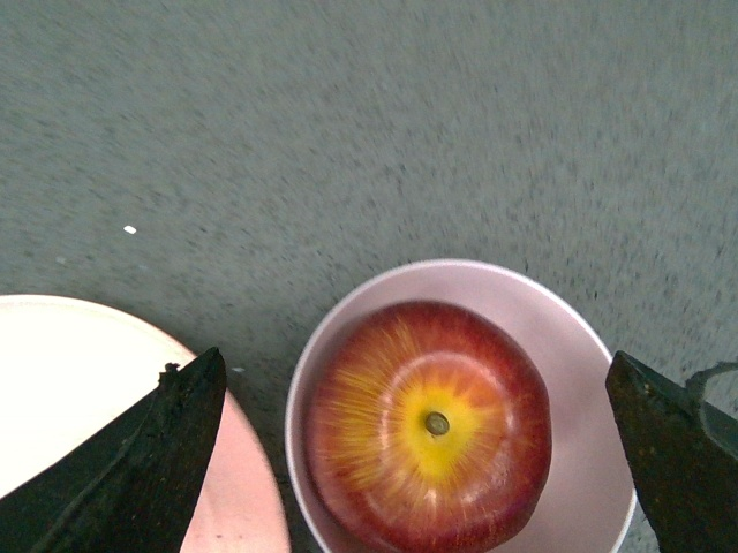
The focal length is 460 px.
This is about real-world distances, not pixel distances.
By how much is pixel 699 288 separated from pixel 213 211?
0.829ft

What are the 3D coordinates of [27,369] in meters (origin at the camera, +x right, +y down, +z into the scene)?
(-0.141, 0.036, 0.189)

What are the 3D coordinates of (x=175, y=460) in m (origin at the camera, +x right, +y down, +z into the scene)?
(-0.033, 0.031, 0.079)

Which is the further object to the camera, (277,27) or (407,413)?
(277,27)

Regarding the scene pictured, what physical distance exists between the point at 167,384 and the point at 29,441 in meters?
0.145

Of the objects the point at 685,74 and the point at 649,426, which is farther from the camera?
the point at 685,74

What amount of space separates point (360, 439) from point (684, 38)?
35.1 centimetres

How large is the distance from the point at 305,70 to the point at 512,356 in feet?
0.733

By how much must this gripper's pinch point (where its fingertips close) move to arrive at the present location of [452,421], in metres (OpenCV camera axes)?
(0.013, 0.020, 0.027)

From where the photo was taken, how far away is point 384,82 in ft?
0.915

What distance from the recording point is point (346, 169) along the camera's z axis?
0.251 metres

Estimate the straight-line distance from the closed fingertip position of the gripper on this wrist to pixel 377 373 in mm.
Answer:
35

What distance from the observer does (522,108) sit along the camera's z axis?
0.276 m

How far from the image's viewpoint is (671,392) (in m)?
0.085

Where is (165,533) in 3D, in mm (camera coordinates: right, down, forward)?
(-35, 43, 78)

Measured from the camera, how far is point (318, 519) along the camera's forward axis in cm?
13.8

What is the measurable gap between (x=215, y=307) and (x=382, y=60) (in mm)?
185

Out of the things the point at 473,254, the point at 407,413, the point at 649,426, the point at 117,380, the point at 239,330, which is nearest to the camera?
the point at 649,426

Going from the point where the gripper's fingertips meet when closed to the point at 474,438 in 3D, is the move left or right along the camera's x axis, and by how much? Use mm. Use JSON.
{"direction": "right", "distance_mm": 19}

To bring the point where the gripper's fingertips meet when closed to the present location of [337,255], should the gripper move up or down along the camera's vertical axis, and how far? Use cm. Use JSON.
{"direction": "up", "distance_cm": 3.2}

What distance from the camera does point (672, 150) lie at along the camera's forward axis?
0.269 m

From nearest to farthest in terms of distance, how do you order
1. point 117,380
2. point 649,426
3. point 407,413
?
point 649,426 < point 407,413 < point 117,380

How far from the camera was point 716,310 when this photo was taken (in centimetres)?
23.0

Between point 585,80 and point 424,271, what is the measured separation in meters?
0.205

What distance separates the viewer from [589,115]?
277mm

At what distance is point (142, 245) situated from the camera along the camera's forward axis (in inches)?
8.85

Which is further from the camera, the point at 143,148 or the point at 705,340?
the point at 143,148
